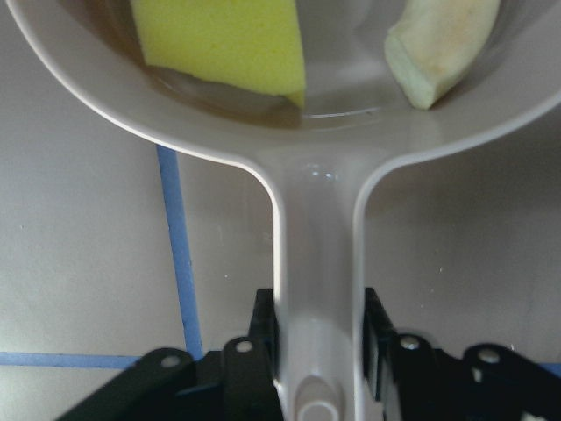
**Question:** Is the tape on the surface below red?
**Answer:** No, the tape on the surface is blue.

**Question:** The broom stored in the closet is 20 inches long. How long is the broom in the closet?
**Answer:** The broom in the closet is 20 inches long.

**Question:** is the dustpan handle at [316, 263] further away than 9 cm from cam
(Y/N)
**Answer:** Y.

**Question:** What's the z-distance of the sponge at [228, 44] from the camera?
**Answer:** 16.6 cm.

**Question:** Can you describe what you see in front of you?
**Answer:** Your dark gripper is at the bottom of the view, around the handle of a pale, scoop-like container. Inside the container are a yellow block that looks like a sponge and a cream-colored piece. Below is a grayish surface marked with lines of blue tape.

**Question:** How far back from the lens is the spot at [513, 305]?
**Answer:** 21.7 cm.

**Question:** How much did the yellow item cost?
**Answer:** Can't tell from the photo.

